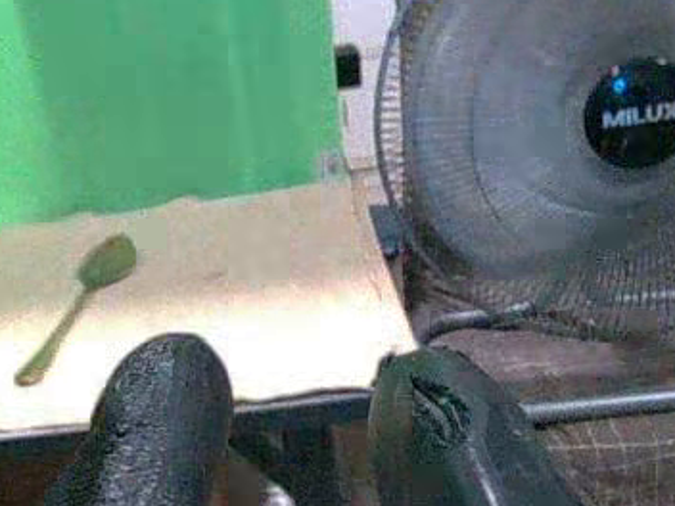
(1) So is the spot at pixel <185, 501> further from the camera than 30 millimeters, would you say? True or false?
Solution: true
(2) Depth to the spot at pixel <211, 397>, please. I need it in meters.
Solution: 0.085 meters
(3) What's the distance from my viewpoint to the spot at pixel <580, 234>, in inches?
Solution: 32.6 inches
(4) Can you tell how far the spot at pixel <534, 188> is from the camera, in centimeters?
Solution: 79.5 centimeters
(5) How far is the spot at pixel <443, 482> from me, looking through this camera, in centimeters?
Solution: 7.3 centimeters
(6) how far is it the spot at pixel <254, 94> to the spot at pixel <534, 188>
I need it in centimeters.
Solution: 31.3 centimeters
